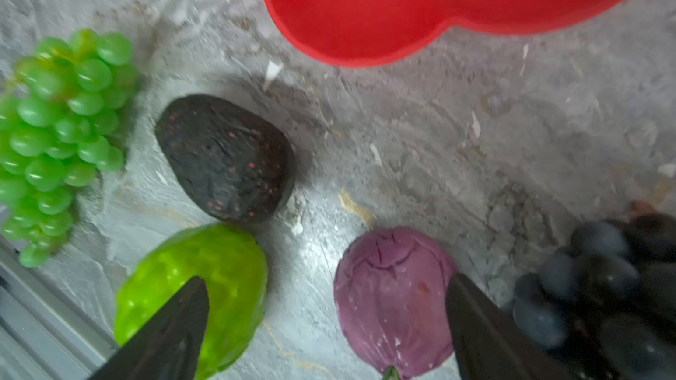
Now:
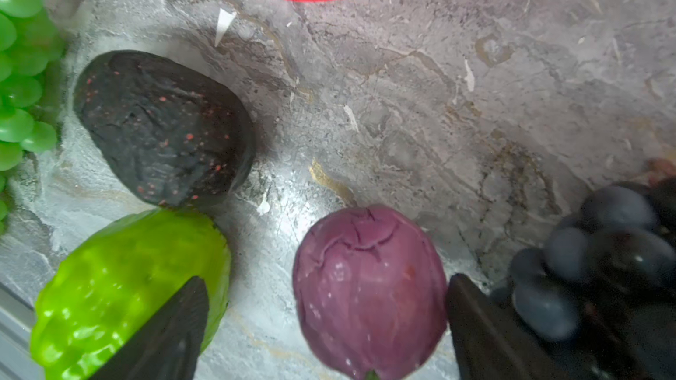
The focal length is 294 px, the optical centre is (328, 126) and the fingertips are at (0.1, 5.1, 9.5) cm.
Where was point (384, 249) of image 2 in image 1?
[400, 268]
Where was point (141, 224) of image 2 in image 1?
[203, 235]
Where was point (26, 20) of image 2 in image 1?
[119, 67]
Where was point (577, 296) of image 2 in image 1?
[567, 312]
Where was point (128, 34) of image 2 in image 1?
[191, 78]
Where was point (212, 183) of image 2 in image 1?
[265, 203]
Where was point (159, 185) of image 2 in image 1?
[225, 202]
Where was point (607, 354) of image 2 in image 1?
[592, 363]
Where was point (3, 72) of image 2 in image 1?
[97, 107]
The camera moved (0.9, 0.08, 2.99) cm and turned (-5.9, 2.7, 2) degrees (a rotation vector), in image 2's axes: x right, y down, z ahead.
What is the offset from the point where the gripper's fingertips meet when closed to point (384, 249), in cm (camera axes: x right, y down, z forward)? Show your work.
Same point in image 1: (400, 268)
Lens distortion: small, but non-square pixels can throw off triangulation
Estimated depth ≈ 9.0 cm
Right of the camera ≈ 1.7 cm
Down from the camera ≈ 3.5 cm
From the fingertips = (right, down, depth) − fingertips = (1.7, 3.5, 9.0) − (0.1, 5.1, 9.5) = (1.6, -1.6, -0.5) cm
Is that point where the fingertips would close? maybe
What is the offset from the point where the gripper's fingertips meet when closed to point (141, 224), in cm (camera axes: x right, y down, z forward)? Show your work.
Same point in image 1: (203, 235)
Lens distortion: small
With the camera's turn undone = (203, 235) rotated by (5.9, -2.7, -2) degrees = (194, 208)
Disparity in x = 194 − 141 = 53 px
Pixels from centre = 194 − 328 = -134 px
Depth = (focal length × move right − pixels from centre × move ahead) ÷ disparity = (294 × 0.9 − (-134) × 2.99) ÷ 53 = (264.6 − (-400.66)) ÷ 53 = 665.26 ÷ 53 = 12.6 cm
Right of the camera ≈ -8.0 cm
Down from the camera ≈ 4.0 cm
From the fingertips = (right, down, depth) − fingertips = (-8.0, 4.0, 12.6) − (0.1, 5.1, 9.5) = (-8.1, -1.1, 3.1) cm
Is that point where the fingertips would close? no
